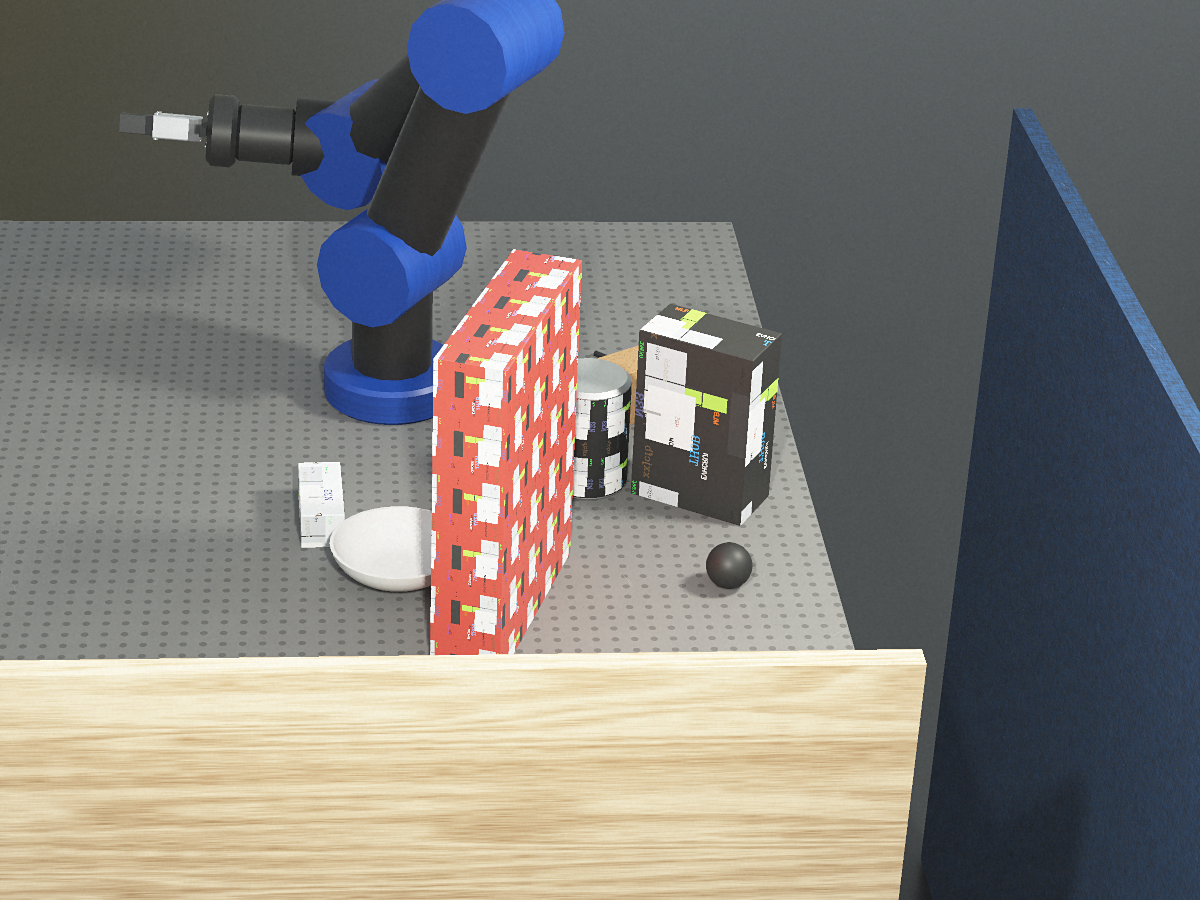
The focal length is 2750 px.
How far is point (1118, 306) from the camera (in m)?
2.571
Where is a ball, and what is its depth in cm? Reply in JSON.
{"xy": [729, 565], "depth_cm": 233.0}
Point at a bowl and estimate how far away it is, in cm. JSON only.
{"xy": [386, 548], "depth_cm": 238.0}
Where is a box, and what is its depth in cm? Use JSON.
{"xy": [504, 455], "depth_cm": 211.9}
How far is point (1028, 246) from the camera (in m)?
2.910
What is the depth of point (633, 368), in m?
2.574
